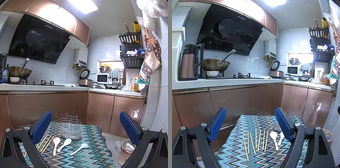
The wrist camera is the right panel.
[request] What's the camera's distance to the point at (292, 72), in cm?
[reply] 170.2
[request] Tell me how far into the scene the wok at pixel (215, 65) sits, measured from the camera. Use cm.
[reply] 64.6
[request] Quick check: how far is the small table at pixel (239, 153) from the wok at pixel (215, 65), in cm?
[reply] 70.4
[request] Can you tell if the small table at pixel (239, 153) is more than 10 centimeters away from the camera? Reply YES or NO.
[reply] YES.
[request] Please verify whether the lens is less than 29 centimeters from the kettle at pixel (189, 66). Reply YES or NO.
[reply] NO.
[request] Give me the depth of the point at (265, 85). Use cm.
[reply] 94.3
